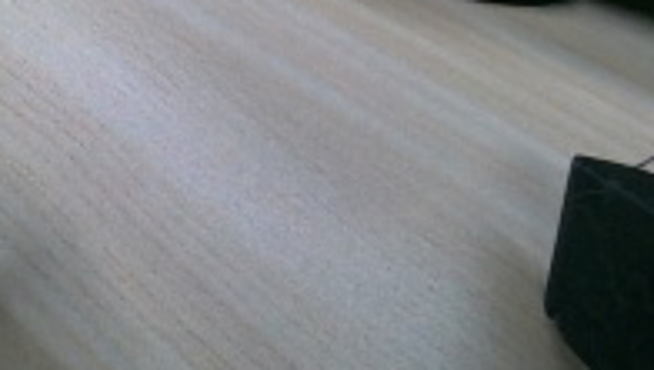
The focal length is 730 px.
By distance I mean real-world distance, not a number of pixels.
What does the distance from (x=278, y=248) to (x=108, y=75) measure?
4.0cm

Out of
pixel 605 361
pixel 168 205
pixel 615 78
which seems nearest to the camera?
pixel 605 361

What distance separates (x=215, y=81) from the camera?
11.8 centimetres

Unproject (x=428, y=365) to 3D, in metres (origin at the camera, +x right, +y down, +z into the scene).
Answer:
(0.013, 0.024, 0.104)

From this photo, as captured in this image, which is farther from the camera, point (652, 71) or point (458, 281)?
point (652, 71)

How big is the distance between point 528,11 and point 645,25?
2.0 cm

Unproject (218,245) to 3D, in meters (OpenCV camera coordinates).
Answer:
(-0.016, 0.009, 0.106)

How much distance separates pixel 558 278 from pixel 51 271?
6.8 centimetres

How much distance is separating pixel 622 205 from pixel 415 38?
2.15 inches

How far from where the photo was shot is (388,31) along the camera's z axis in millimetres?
127

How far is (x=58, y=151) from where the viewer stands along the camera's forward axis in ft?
0.353

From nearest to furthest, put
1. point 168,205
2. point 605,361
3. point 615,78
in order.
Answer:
point 605,361, point 168,205, point 615,78

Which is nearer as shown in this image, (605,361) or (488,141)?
(605,361)

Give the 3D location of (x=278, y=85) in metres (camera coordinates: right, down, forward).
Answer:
(-0.008, -0.017, 0.119)

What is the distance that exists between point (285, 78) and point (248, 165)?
0.057 ft

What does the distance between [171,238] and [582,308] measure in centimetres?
5.3

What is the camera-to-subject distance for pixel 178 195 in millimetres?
108

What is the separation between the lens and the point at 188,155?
0.111m

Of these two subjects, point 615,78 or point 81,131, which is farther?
point 615,78

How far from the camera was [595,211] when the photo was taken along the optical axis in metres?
0.087

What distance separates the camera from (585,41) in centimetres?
13.3

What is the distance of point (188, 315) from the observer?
101 millimetres

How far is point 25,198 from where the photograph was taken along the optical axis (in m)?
0.104
